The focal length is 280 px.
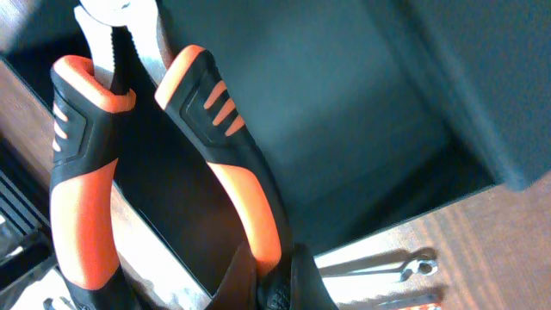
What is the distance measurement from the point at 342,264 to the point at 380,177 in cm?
9.4

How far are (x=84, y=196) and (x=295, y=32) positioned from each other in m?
0.159

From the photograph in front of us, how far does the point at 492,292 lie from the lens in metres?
0.224

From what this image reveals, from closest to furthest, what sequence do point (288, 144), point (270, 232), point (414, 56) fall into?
1. point (270, 232)
2. point (414, 56)
3. point (288, 144)

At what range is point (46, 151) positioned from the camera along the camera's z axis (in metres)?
0.289

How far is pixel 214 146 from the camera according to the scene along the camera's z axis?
0.068 m

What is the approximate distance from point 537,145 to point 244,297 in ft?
0.421

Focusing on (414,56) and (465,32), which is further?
(414,56)

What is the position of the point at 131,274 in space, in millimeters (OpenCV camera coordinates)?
(-167, 142, 326)

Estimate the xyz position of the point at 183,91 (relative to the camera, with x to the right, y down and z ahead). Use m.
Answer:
(-0.020, -0.014, 0.063)

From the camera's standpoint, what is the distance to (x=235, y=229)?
23.4cm

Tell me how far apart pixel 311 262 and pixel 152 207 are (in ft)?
0.461

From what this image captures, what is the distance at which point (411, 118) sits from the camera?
0.622 ft

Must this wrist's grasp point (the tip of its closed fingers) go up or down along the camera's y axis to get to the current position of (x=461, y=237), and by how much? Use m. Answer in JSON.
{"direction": "down", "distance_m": 0.030}

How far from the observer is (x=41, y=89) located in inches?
6.39

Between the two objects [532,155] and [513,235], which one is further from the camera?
[513,235]

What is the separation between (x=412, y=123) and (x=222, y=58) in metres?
0.143

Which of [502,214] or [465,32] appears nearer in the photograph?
[465,32]

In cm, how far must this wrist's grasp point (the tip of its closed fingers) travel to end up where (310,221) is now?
12.1

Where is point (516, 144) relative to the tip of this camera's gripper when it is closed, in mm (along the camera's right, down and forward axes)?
(97, -39, 15)

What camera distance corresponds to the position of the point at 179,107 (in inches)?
2.52

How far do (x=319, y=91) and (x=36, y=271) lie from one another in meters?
0.360

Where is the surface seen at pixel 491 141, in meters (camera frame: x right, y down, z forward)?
(0.088, -0.005, 0.111)

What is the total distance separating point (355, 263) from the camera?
0.246 m

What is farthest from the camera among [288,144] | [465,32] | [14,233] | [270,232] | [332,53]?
[14,233]

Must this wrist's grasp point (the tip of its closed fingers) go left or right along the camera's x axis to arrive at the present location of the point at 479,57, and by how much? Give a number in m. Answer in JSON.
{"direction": "right", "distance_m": 0.078}

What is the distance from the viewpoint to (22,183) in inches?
11.68
